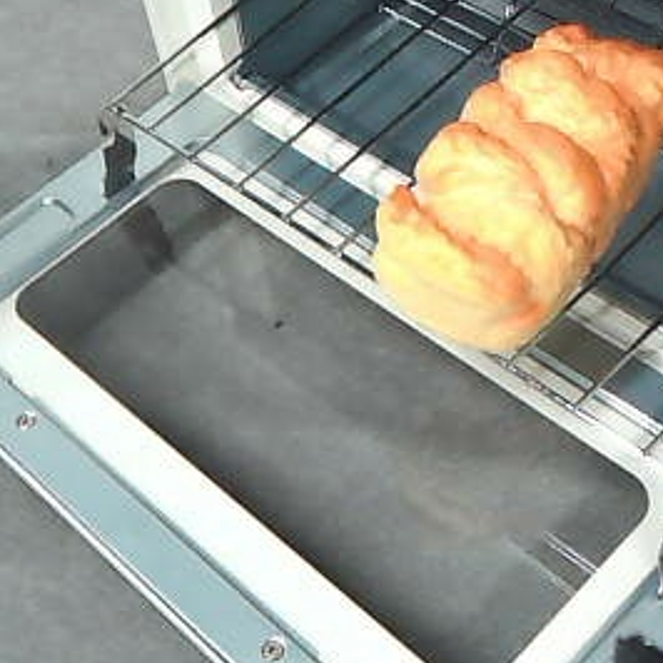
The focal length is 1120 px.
Let's figure out how wide the bread at pixel <527, 185> is. Round it. Answer: 6cm wide.
